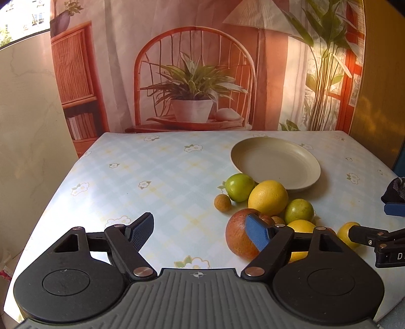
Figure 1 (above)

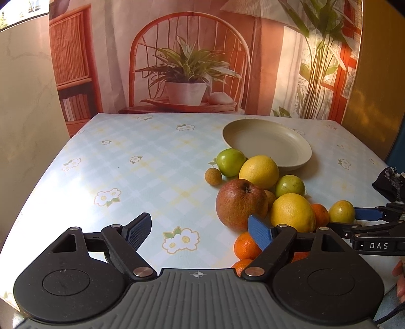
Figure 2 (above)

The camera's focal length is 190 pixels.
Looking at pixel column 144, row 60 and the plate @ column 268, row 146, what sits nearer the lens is the plate @ column 268, row 146.
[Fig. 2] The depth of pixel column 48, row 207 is 242 millimetres.
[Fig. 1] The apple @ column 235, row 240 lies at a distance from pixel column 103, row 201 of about 243 millimetres.
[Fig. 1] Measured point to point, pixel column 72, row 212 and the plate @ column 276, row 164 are 420 millimetres apart.
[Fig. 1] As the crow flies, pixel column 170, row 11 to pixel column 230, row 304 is 645 millimetres.
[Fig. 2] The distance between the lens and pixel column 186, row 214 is 253 millimetres.
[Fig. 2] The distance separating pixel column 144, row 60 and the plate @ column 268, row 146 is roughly 471 millimetres.
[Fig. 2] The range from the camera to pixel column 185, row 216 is 251 millimetres.
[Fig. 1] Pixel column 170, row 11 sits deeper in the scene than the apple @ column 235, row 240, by 211 millimetres.
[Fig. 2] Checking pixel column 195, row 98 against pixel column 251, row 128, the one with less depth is pixel column 251, row 128.
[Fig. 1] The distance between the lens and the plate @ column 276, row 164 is 383 millimetres.
